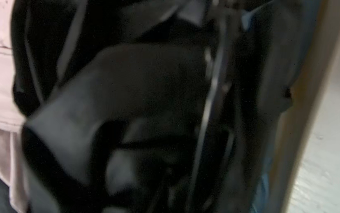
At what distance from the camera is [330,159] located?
171mm

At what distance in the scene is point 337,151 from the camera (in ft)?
0.552

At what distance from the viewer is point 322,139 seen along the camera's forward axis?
16.9cm

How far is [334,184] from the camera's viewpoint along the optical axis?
0.571ft

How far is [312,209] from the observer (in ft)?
0.600

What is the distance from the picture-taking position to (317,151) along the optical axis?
17.3cm
